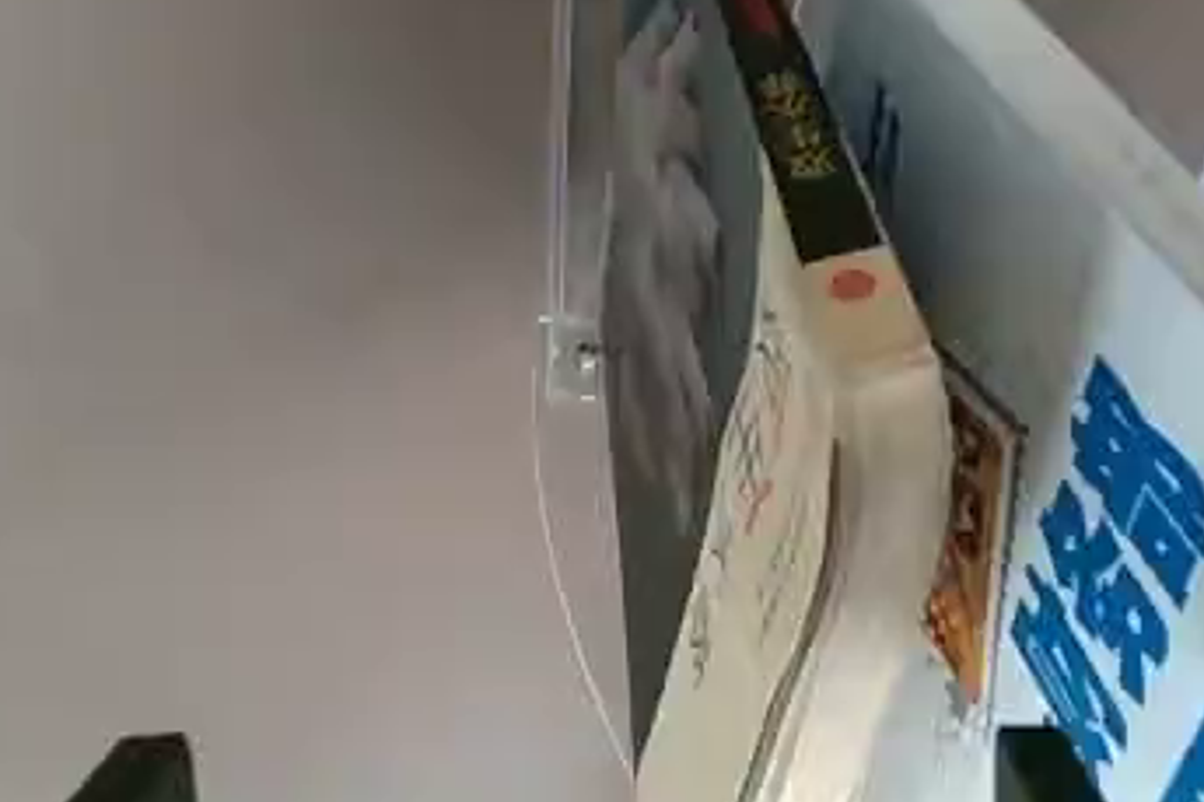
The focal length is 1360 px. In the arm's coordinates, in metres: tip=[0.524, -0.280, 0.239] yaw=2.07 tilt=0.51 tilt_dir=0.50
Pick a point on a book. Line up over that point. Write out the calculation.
Book: pixel (775, 393)
Spot straight below the gripper: (645, 77)
Error right in the image ≈ 0.021 m
Error up in the image ≈ 0.009 m, after correcting for the viewing angle (in raw pixels, the point is below the landing spot)
Image right, in the arm's axes = (cos(yaw), sin(yaw)) = (cos(2.07), sin(2.07)) = (-0.479, 0.878)
Image up, in the arm's axes = (-sin(yaw), cos(yaw)) = (-0.878, -0.479)
Move = error right * image right + error up * image up = 0.021 * (-0.479, 0.878) + 0.009 * (-0.878, -0.479) = (-0.018, 0.014) m
Goal = tip + move = (0.524, -0.280) + (-0.018, 0.014) = (0.506, -0.266) m
Distance to move = sqrt((-0.018)^2 + 0.014^2) = 0.023 m
Lined up to begin with (within 0.02 m)? 0.023 >= 0.02, so no
